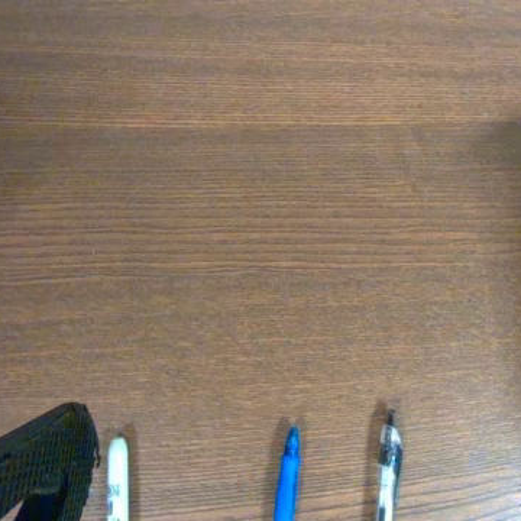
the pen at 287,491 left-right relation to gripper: left
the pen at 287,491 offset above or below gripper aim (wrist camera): 17.1 centimeters down
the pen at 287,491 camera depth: 27.6 centimeters
